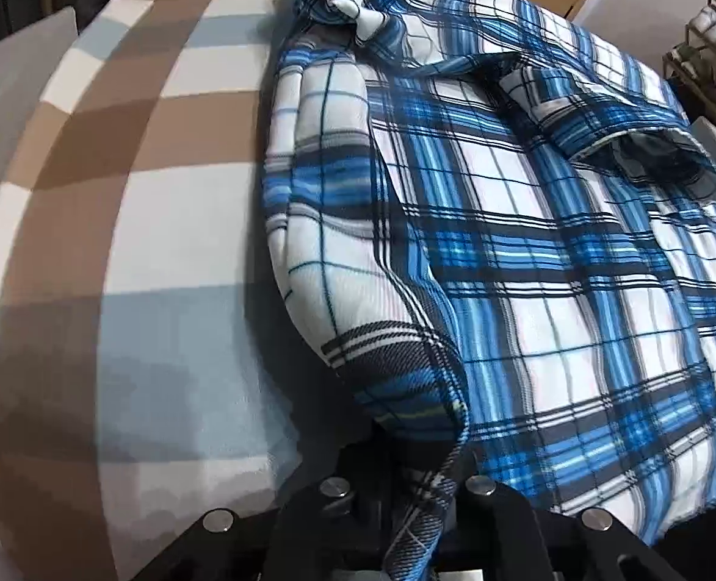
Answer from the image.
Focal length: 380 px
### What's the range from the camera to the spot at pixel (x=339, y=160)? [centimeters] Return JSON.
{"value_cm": 11.9}

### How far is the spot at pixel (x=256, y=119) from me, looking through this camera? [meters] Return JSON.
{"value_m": 0.145}

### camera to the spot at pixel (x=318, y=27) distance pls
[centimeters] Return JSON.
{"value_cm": 17.3}

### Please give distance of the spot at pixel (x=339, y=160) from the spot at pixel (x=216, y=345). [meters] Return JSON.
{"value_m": 0.070}

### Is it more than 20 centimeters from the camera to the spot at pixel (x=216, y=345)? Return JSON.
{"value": false}

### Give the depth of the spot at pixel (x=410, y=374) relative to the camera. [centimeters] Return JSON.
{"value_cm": 8.1}

